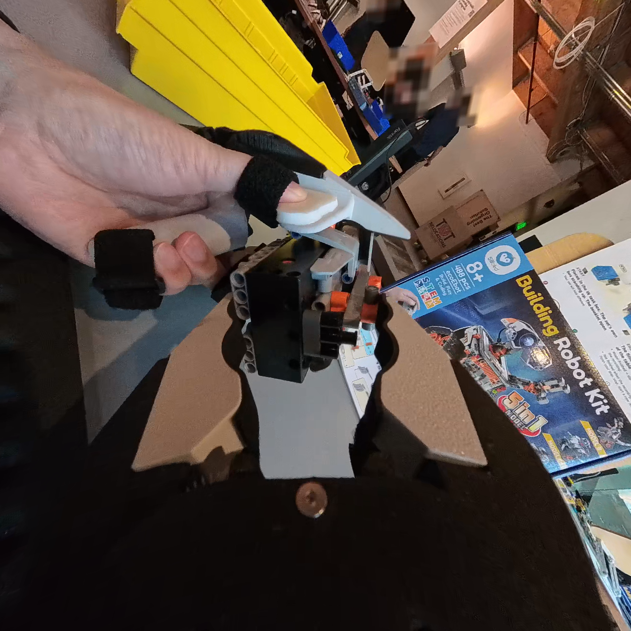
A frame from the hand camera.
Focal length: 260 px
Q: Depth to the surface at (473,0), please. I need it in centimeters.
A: 245.0
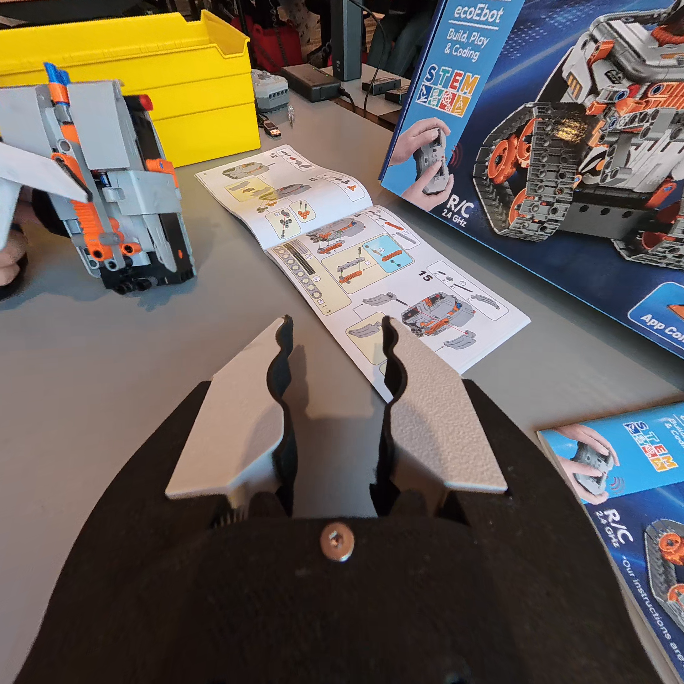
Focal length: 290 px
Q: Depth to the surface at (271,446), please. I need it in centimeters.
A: 7.1
